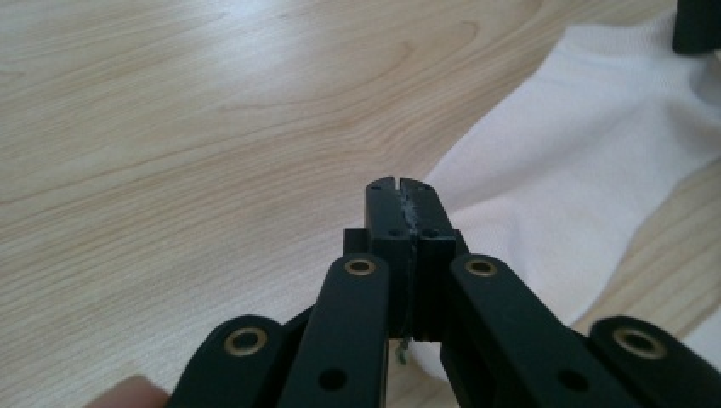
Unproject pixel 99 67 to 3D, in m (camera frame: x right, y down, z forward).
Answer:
(-0.117, -0.062, 0.164)

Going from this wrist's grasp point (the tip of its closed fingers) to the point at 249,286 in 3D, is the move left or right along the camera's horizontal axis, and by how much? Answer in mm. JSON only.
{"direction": "left", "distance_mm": 48}

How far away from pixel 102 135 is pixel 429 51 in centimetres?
15.3

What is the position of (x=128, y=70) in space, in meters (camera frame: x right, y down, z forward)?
(-0.104, -0.060, 0.164)

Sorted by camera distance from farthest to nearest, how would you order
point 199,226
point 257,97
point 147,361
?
point 257,97 → point 199,226 → point 147,361

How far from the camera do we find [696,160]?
16.9 cm

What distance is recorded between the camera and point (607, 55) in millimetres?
174

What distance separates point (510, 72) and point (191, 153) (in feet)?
0.51

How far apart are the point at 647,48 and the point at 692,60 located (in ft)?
0.07

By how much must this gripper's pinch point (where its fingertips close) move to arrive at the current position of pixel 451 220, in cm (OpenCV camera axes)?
(2.5, -0.1, 2.7)

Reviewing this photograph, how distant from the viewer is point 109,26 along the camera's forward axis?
175mm

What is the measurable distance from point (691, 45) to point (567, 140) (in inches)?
2.52

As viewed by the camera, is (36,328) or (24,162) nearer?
(36,328)

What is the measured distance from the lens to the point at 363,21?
192 mm

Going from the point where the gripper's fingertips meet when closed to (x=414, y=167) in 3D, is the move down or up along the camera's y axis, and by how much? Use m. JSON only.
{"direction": "up", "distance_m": 0.023}

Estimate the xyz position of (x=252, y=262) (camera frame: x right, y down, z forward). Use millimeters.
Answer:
(-38, 21, 131)

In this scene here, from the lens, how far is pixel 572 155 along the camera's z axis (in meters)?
0.16

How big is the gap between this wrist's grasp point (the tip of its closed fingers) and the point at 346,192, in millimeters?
39

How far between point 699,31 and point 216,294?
0.711 feet

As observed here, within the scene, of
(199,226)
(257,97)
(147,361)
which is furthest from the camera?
(257,97)

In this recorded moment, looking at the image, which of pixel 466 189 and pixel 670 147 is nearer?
pixel 466 189

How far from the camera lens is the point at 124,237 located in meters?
0.13

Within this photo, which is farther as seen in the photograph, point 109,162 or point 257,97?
point 257,97

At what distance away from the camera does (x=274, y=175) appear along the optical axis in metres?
0.15

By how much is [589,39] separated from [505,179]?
0.09m

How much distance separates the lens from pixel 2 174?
138 millimetres

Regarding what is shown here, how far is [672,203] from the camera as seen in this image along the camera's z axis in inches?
6.24
